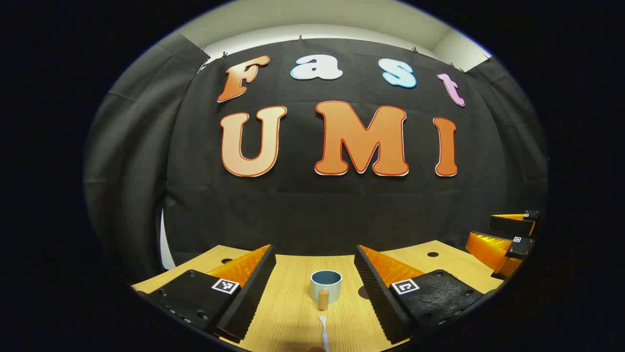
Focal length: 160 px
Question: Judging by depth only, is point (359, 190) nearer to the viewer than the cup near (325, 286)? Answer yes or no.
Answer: no

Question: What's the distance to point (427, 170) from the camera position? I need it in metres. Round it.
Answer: That's 0.55 m.

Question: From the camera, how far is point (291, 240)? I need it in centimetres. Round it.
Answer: It's roughly 56 cm from the lens.

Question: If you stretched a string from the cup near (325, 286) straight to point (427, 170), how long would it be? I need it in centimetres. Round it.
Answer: About 63 cm.

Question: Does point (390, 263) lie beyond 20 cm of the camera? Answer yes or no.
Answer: no

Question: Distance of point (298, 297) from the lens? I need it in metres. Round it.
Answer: I'd say 0.31 m.

